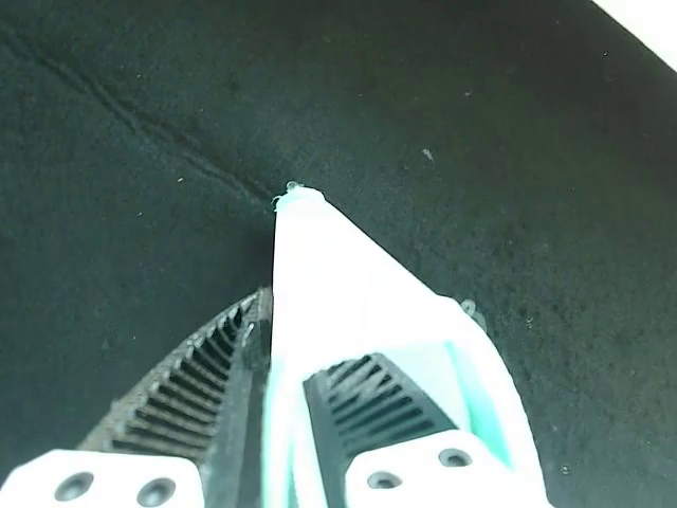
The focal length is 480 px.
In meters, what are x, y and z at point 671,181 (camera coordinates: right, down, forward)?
(0.183, -0.035, 0.255)

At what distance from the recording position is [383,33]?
0.882 ft

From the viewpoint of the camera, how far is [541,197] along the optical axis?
0.26 metres

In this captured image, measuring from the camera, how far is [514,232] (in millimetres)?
254

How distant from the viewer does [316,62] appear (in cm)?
26.8

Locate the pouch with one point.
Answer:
[328, 285]

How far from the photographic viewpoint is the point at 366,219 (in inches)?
9.98

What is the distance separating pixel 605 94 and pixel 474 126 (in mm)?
73

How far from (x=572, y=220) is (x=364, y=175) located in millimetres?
112

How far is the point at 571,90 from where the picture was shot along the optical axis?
0.861 ft

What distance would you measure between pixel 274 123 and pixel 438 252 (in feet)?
0.37

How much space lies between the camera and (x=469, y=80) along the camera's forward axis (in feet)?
0.87

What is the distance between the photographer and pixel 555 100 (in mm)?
262

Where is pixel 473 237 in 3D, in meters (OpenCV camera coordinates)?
(0.077, -0.005, 0.254)

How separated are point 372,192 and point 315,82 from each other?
0.228 ft
